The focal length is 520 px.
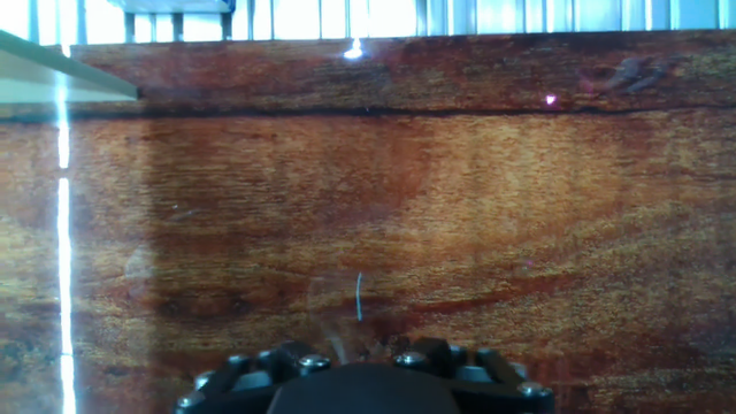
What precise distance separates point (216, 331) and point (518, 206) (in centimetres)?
26.6

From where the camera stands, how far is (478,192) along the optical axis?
1.382 feet

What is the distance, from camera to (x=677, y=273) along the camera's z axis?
1.378ft

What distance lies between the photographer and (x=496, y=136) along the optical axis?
42.0cm

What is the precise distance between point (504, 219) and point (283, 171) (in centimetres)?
18.3

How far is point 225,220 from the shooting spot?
42.5cm

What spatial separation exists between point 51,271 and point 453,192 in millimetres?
335

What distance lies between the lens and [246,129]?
0.423 m

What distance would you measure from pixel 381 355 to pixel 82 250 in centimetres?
25.9

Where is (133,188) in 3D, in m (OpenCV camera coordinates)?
(-0.193, -0.012, 0.425)

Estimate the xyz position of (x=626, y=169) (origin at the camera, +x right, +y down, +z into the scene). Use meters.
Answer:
(0.205, -0.026, 0.419)

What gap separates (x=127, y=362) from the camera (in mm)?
427

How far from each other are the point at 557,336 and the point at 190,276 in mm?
302

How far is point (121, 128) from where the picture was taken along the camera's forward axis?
16.72 inches

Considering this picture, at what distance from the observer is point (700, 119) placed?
0.418 meters

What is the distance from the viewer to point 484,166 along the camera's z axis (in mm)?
421

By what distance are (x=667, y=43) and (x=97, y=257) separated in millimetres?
492

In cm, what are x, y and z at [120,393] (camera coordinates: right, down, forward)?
(-20.6, 15.7, 42.8)
